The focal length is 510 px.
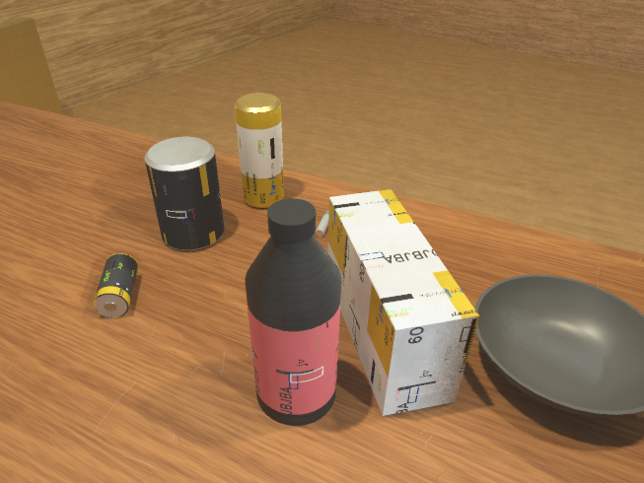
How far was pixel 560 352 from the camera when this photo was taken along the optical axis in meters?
0.46

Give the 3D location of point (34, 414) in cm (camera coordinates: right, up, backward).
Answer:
(-23.3, -14.0, -39.3)

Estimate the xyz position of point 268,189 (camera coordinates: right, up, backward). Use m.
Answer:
(-0.066, 0.064, -0.616)

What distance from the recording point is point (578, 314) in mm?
478

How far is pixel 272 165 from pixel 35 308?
0.30 m

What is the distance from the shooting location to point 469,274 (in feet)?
1.78

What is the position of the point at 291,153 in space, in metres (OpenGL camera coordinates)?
(-0.148, 0.420, -2.392)

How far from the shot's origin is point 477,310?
448 mm

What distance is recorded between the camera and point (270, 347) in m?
0.34

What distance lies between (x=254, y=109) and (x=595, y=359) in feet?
1.33

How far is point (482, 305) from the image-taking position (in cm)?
45.9

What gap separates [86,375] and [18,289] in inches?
6.15

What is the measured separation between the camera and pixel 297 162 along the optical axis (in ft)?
7.62

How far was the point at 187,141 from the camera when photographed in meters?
0.54

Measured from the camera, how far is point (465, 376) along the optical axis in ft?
1.44

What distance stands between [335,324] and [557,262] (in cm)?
32.1
